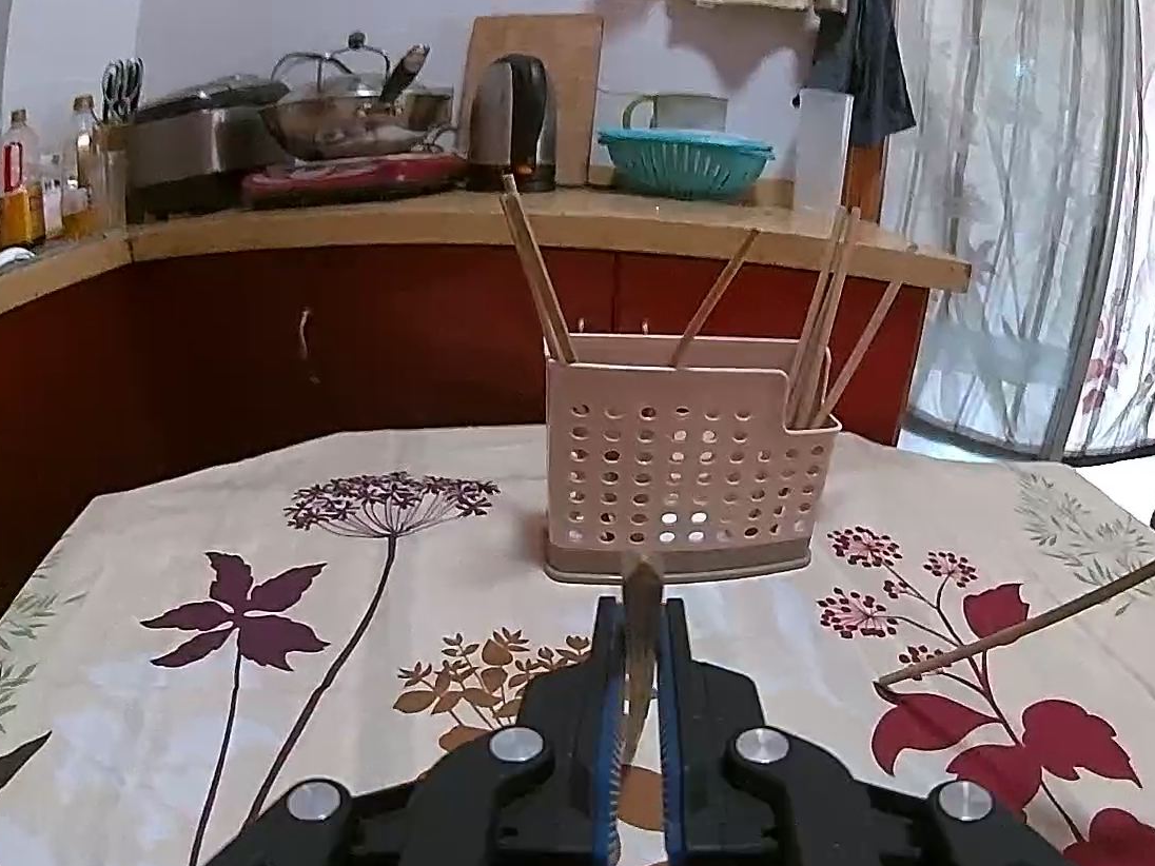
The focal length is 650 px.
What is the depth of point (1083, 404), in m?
1.57
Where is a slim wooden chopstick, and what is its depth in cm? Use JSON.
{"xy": [540, 281], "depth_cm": 32.1}
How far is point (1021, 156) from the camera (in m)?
1.30
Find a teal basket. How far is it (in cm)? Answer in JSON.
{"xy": [657, 162], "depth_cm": 93.3}
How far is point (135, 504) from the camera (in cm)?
42.9
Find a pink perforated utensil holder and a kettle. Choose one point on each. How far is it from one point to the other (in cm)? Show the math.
Pink perforated utensil holder: pixel (686, 467), depth ≈ 38.3 cm
Kettle: pixel (511, 124), depth ≈ 88.0 cm
Difference in the image plane ≈ 56.0 cm
Depth difference = 88.0 - 38.3 = 49.7 cm
Total distance = √(difference in the image plane² + depth difference²) = √(56.0² + 49.7²) = 74.9 cm
